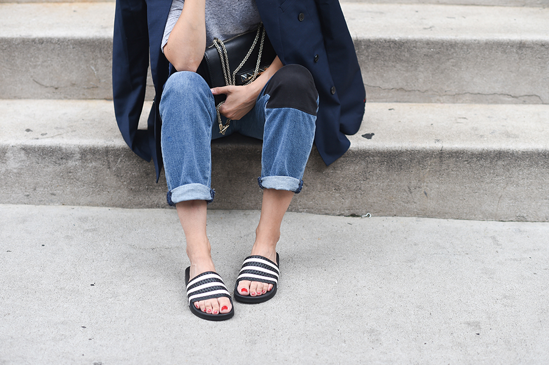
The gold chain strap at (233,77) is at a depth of 1653mm.
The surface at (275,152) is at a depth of 1566mm.
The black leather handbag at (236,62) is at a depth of 1641mm.
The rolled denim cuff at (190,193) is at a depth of 1506mm.
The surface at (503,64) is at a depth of 2059mm.
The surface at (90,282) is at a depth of 1574mm.
